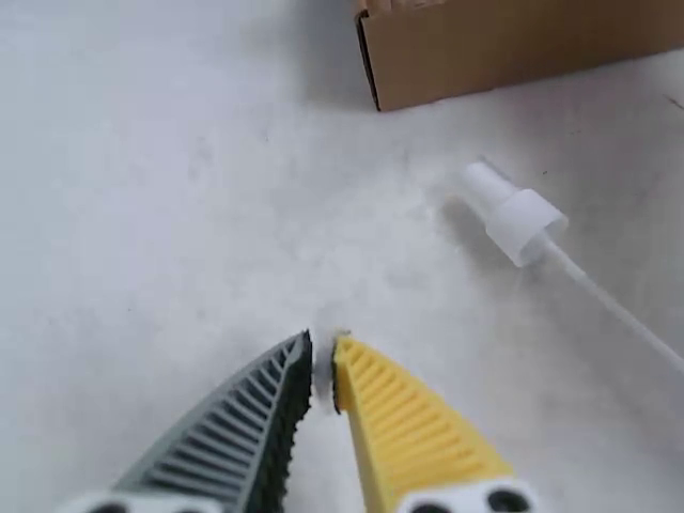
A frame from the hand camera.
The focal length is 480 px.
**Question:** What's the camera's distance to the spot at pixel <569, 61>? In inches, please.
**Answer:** 8.6 inches

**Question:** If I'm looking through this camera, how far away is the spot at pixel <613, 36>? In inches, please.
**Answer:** 8.3 inches

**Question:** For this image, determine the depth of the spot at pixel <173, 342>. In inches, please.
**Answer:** 7.9 inches

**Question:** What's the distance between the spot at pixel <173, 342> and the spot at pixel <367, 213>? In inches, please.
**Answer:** 3.8 inches

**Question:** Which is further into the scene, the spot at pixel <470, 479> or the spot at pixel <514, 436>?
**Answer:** the spot at pixel <514, 436>

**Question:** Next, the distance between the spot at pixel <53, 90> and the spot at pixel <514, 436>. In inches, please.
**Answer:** 12.4 inches

